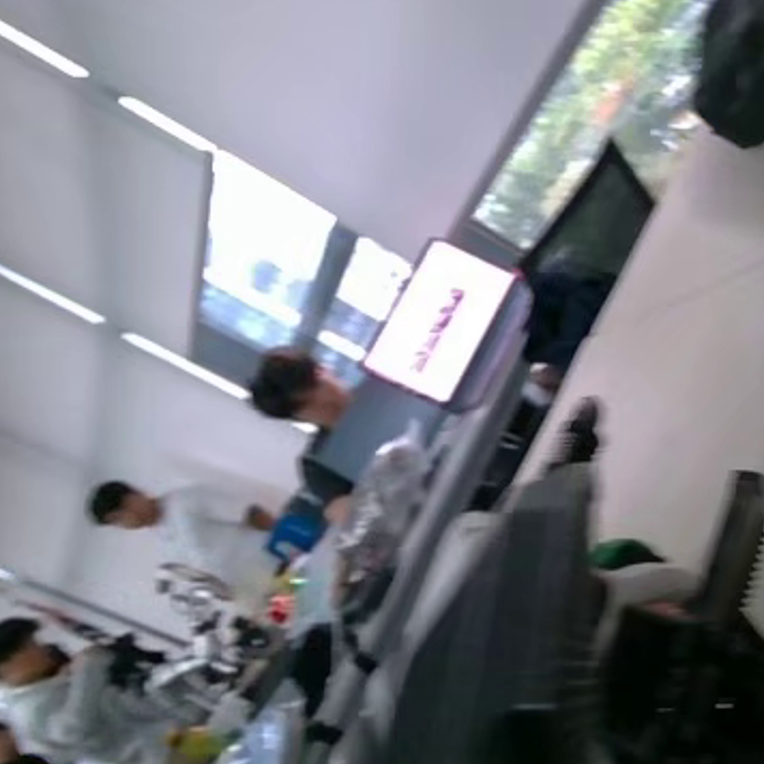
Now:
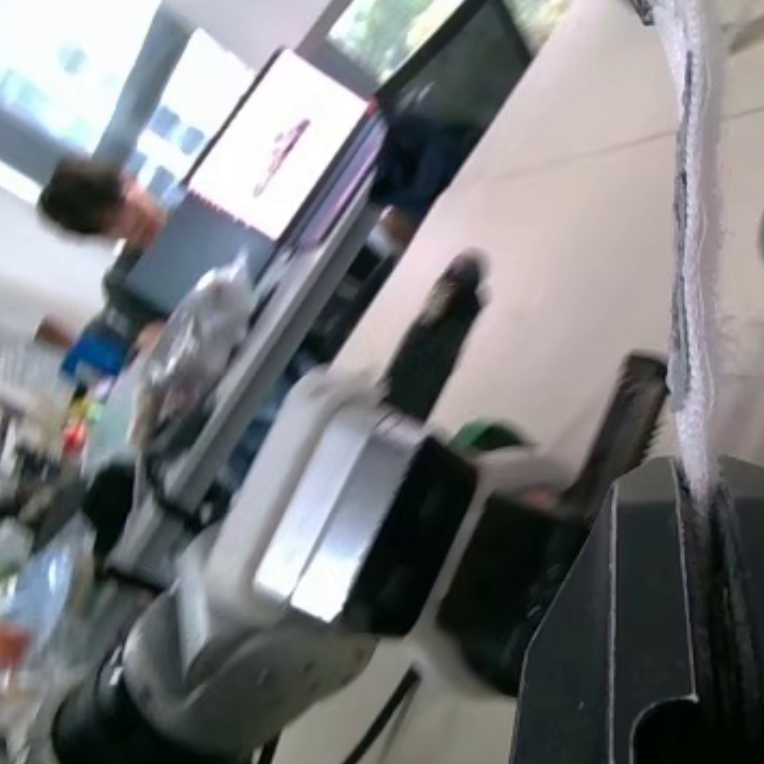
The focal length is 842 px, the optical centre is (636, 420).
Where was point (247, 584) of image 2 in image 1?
hidden
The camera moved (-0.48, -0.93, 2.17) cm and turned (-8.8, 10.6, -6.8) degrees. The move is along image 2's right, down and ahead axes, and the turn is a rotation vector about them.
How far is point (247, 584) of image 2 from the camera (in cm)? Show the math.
In image 1: hidden, so can't triangulate
Estimated depth ~ 18.7 cm
